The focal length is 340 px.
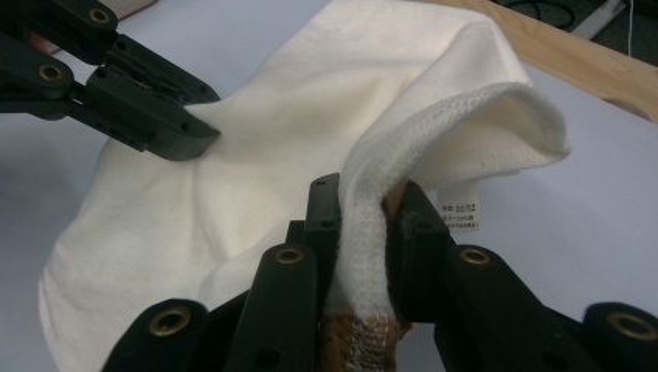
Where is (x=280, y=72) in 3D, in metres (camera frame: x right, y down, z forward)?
(-0.017, -0.041, 0.121)

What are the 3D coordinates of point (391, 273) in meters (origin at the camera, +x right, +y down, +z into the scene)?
(0.015, 0.021, 0.080)

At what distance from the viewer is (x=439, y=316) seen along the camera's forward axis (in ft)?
0.232

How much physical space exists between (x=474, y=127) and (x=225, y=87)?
0.806 ft

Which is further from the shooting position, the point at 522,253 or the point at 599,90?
the point at 599,90

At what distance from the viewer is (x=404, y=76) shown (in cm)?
11.0

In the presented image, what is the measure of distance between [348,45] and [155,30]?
302mm

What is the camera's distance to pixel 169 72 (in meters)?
0.117

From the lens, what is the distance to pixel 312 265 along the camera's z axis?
6.7 centimetres

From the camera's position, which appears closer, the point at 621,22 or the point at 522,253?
the point at 522,253

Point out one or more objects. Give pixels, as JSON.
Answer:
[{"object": "small white label", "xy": [458, 211]}]

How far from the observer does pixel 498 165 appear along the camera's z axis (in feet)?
0.302

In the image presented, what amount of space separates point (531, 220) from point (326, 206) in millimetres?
181

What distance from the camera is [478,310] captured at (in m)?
0.055

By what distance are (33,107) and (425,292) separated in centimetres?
11.7

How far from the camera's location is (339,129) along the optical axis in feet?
0.351

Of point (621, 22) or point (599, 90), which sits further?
point (621, 22)

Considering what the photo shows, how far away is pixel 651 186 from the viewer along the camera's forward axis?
220mm
